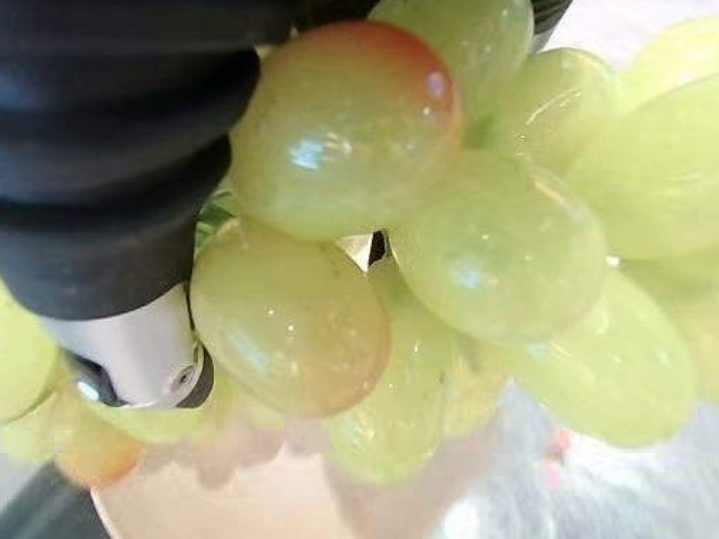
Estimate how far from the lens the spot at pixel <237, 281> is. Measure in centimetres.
7.3 cm

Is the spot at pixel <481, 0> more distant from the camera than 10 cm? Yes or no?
No

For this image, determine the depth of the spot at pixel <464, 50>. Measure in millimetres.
74 mm

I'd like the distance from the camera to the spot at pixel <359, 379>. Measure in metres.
0.077 m

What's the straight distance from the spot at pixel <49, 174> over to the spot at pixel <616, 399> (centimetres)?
9.4 cm

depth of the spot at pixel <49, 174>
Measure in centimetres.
4.9 cm

